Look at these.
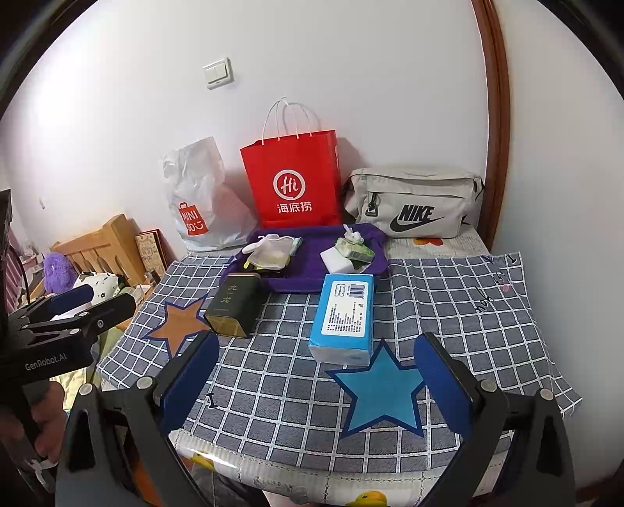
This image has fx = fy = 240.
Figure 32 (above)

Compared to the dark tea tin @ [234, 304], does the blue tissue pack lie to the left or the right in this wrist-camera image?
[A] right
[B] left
A

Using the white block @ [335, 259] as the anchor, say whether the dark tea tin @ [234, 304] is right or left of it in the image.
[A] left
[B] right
A

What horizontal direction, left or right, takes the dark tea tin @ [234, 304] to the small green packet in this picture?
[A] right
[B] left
A

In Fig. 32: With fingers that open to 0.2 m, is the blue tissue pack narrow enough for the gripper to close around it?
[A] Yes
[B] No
A

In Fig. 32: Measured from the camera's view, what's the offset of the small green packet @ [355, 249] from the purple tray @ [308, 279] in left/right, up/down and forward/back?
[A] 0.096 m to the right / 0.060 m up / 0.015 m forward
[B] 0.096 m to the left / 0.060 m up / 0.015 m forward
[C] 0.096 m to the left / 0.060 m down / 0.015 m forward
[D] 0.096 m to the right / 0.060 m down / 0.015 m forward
A

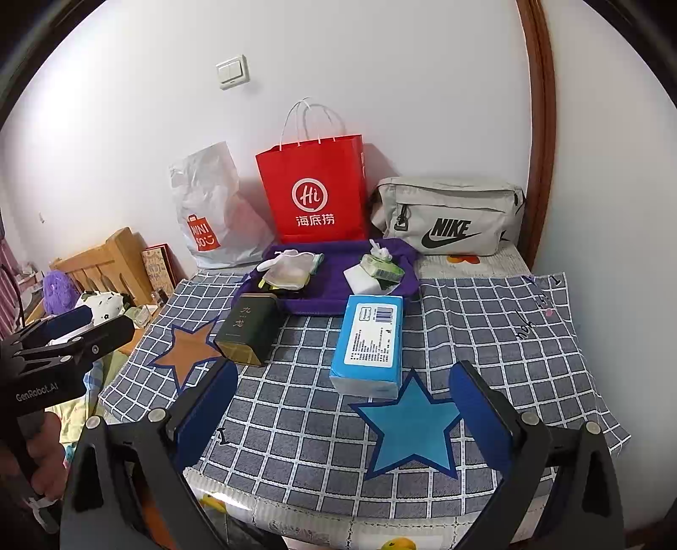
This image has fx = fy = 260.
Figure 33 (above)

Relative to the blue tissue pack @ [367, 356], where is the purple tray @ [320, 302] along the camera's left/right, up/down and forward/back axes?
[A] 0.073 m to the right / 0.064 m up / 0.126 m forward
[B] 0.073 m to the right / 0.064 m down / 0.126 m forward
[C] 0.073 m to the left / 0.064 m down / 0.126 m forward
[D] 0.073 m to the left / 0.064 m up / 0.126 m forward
D

